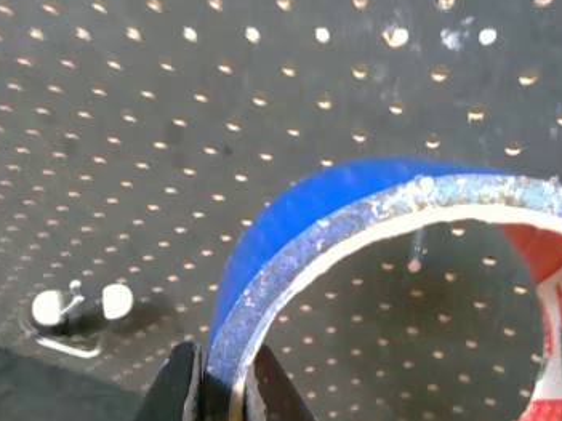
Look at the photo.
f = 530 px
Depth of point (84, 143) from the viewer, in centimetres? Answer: 25.7 centimetres.
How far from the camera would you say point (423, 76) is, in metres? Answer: 0.190 metres.
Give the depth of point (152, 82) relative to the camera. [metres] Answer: 0.224 metres.
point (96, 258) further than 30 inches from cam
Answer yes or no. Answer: No.
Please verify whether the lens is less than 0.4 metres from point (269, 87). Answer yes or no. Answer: Yes.
